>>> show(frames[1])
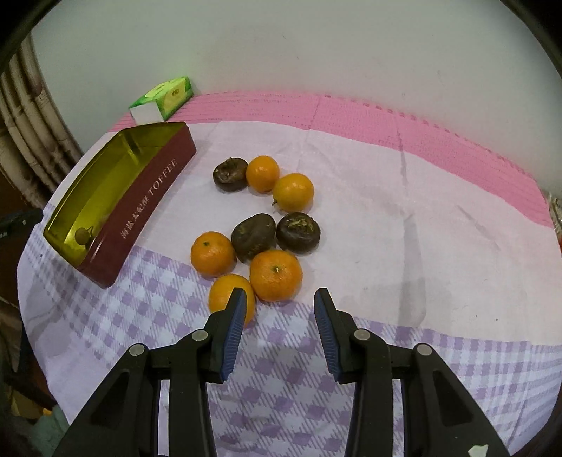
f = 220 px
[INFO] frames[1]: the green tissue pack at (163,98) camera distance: 0.33 metres
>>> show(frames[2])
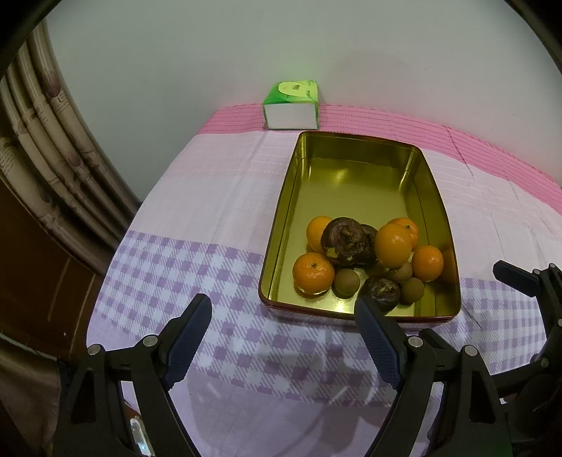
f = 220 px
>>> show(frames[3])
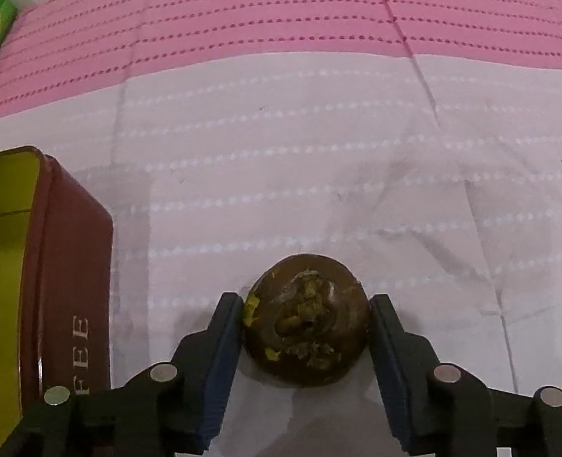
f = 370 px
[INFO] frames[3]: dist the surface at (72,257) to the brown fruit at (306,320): 0.08 metres
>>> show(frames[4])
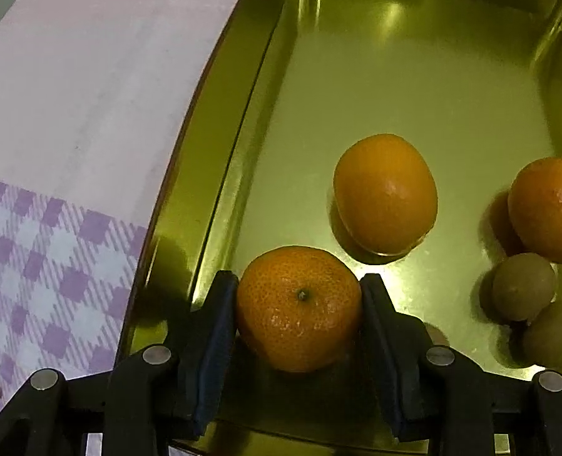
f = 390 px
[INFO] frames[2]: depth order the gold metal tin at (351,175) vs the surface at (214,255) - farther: The gold metal tin at (351,175)
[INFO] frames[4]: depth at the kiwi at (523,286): 0.11 metres
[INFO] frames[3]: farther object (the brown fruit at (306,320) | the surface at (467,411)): The brown fruit at (306,320)
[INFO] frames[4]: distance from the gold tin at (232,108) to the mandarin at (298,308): 0.08 metres
